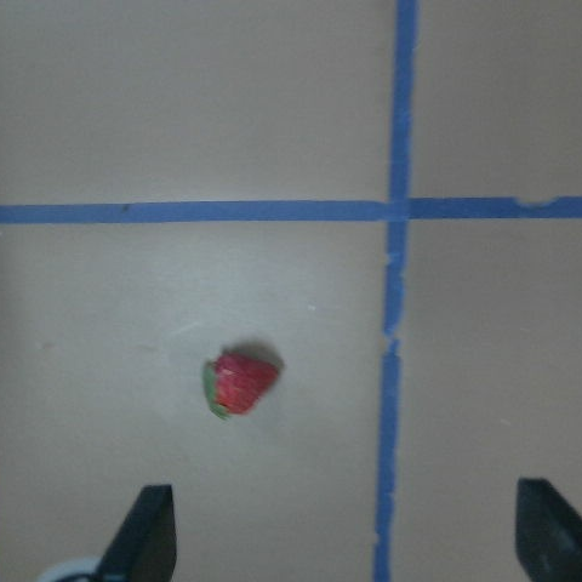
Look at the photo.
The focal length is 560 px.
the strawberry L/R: left
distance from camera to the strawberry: 11 inches
